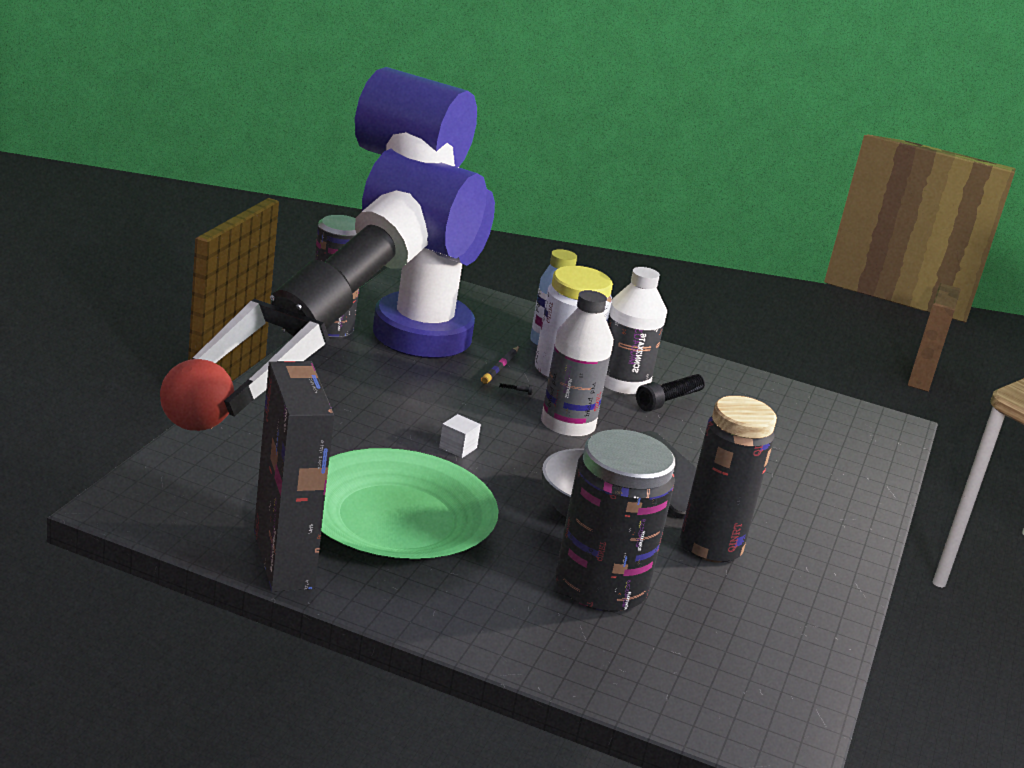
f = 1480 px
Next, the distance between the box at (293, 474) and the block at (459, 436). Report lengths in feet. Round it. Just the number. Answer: 1
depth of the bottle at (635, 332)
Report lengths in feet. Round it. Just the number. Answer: 5
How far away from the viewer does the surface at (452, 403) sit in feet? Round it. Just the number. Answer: 5
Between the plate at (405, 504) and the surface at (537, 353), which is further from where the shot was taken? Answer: surface at (537, 353)
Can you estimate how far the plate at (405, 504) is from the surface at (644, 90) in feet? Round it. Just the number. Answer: 10
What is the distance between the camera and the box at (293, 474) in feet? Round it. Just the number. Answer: 4
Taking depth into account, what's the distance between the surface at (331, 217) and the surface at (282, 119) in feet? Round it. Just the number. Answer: 10
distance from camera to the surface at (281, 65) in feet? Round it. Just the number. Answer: 14
